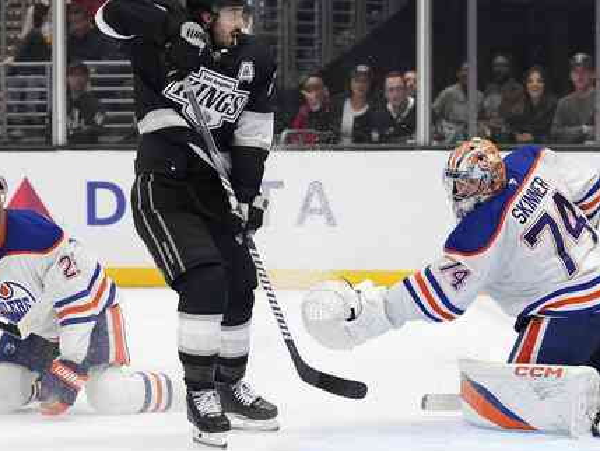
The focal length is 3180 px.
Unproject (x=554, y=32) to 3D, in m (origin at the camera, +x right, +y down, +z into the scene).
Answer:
(1.28, -0.97, 15.93)

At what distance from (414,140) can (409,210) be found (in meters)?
0.42

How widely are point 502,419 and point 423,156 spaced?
7516 millimetres

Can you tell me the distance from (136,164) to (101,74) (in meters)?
8.64

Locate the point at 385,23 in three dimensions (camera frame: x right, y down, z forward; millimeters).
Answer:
(428, -1015, 15944)

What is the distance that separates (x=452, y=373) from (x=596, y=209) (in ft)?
6.29

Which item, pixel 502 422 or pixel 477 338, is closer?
pixel 502 422

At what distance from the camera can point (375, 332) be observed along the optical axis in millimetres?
7509

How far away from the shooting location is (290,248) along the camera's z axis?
50.2 ft

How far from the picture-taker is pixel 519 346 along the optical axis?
25.6ft

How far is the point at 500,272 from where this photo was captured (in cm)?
765

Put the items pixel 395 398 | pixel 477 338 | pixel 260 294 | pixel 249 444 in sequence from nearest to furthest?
pixel 249 444
pixel 395 398
pixel 477 338
pixel 260 294

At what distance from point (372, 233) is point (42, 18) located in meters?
2.66

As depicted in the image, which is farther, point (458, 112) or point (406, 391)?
point (458, 112)

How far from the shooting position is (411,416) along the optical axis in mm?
8230

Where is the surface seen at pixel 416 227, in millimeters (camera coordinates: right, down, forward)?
(551, 10, 15070)

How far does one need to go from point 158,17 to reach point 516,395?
1.24 metres

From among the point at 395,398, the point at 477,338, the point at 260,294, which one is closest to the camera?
the point at 395,398

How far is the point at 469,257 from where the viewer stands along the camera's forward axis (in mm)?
7437

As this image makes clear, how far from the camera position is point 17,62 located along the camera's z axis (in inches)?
657

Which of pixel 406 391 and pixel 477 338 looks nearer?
pixel 406 391

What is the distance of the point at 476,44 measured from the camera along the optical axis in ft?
50.7

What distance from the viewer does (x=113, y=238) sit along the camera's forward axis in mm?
15719
